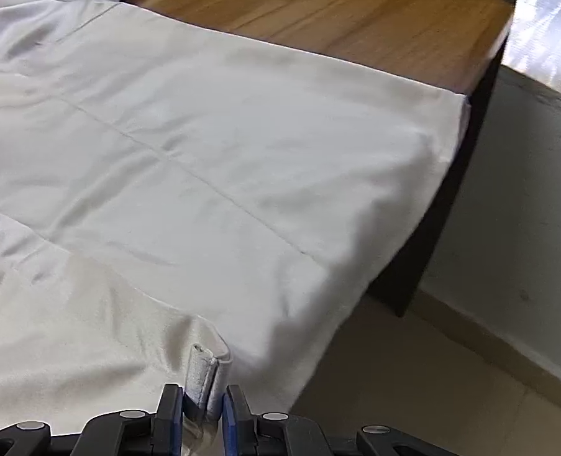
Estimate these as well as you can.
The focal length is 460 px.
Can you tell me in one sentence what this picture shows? A dark gripper pinches a fold of off-white fabric that is spread over a wooden surface and hangs past its edge, with a floor and pale wall to the right.
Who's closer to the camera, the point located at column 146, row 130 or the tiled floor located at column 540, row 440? That's the point located at column 146, row 130.
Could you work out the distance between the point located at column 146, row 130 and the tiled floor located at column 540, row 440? Approximately 1012 millimeters.
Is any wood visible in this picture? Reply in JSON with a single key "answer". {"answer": "yes"}
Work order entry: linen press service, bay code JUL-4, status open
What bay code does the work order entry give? JUL-4
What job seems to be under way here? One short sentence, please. The gripper seems to be folding or arranging a piece of cloth.
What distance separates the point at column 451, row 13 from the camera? The point at column 451, row 13 sits about 423 millimeters away.
